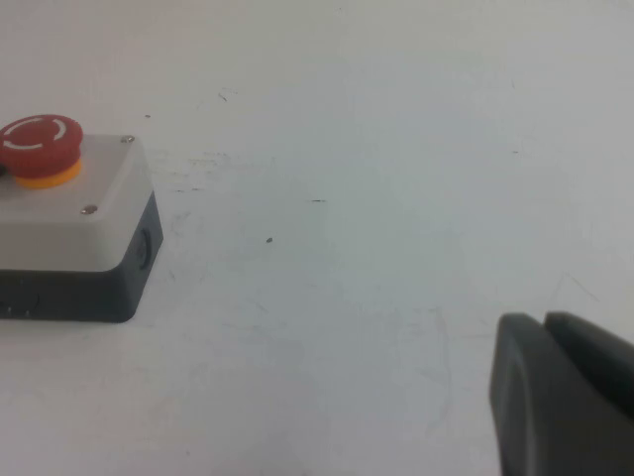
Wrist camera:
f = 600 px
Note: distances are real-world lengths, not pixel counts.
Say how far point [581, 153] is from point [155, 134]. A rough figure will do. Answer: The 3D distance between point [581, 153] and point [155, 134] comes to 30 cm.
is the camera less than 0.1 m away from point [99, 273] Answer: No.
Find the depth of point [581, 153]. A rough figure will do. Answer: Point [581, 153] sits 41 cm from the camera.
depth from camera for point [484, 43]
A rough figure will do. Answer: The estimated depth of point [484, 43] from the camera is 55 cm.
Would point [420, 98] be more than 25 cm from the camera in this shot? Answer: Yes.
